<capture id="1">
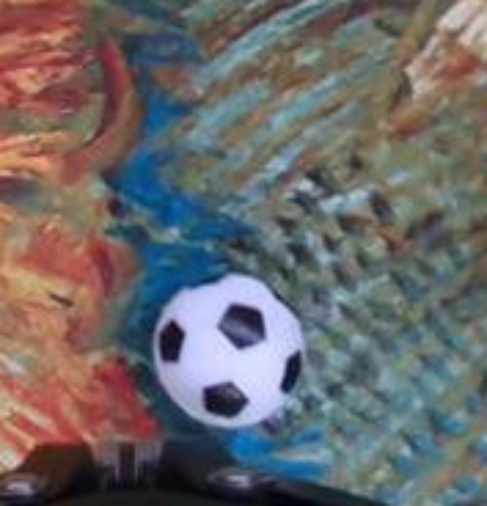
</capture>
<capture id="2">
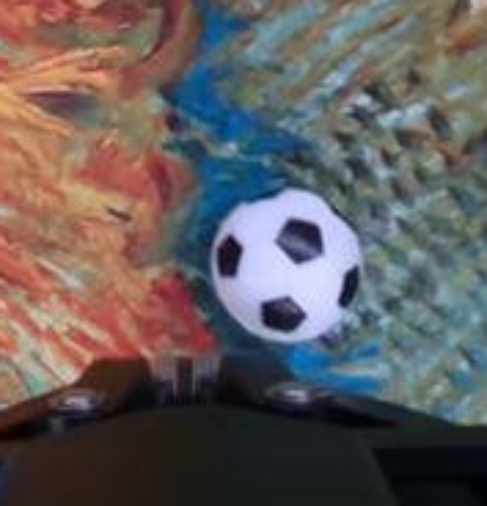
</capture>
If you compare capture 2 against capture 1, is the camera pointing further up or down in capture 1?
up
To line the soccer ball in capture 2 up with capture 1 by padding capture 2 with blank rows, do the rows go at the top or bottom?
top
